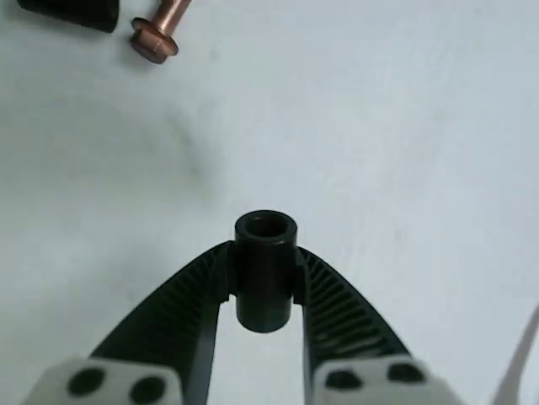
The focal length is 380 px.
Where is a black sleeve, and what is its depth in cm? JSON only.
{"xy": [265, 270], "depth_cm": 12.1}
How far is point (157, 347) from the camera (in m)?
0.09
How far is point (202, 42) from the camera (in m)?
0.17
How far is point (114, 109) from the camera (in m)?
0.16
